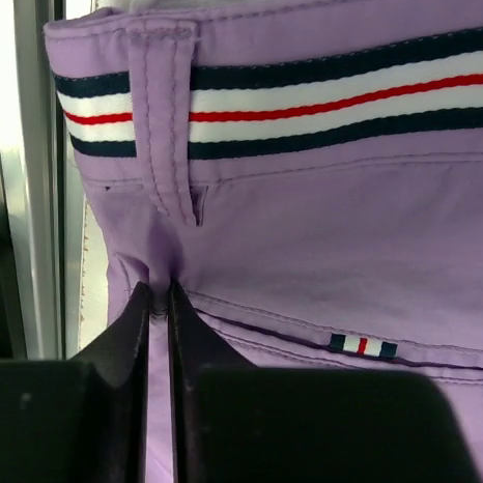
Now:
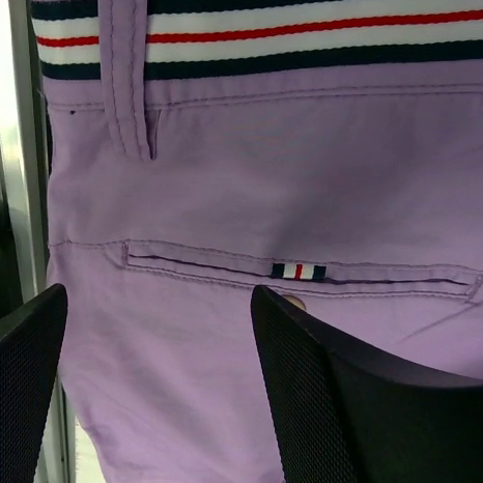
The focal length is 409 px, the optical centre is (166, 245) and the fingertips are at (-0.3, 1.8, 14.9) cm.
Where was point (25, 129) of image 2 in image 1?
[28, 140]
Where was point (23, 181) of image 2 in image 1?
[25, 192]
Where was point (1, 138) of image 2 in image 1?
[1, 146]
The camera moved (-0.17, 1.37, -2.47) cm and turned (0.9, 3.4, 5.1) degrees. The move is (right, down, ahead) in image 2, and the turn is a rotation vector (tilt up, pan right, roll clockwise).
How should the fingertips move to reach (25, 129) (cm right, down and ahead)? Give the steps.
In image 1: (28, 140)
Lens distortion: small
Without the rotation = (28, 140) rotated by (-0.9, -3.4, -5.1) degrees = (-8, 158)
Disparity in x = -8 - 25 = -33 px
Pixels from centre = -8 - 166 = -174 px
Depth = (focal length · move right - pixels from centre · move ahead) / disparity = (409 · (-0.17) - (-174) · (-2.47)) / (-33) = (-69.53 - 429.78) / (-33) = -499.31 / (-33) = 15.1 cm
Right of the camera = (x - centre x) · depth / focal length = (25 - 166) · 15.1 / 409 = -5.2 cm
Down from the camera = (y - centre y) · depth / focal length = (129 - 245) · 15.1 / 409 = -4.3 cm
Offset = (right, down, depth) - fingertips = (-5.2, -4.3, 15.1) - (-0.3, 1.8, 14.9) = (-4.9, -6.1, 0.2) cm
Would the fingertips close on that exact spot? no
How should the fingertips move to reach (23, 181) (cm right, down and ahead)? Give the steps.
In image 1: (25, 192)
Lens distortion: small
Without the rotation = (25, 192) rotated by (-0.9, -3.4, -5.1) degrees = (-6, 211)
Disparity in y = 211 - 181 = 30 px
Pixels from centre = 211 - 245 = -34 px
Depth = (focal length · move down - pixels from centre · move ahead) / disparity = (409 · 1.37 - (-34) · (-2.47)) / 30 = (560.33 - 83.98) / 30 = 476.35 / 30 = 15.9 cm
Right of the camera = (x - centre x) · depth / focal length = (23 - 166) · 15.9 / 409 = -5.6 cm
Down from the camera = (y - centre y) · depth / focal length = (181 - 245) · 15.9 / 409 = -2.5 cm
Offset = (right, down, depth) - fingertips = (-5.6, -2.5, 15.9) - (-0.3, 1.8, 14.9) = (-5.3, -4.3, 1.0) cm
Would the fingertips close on that exact spot? no
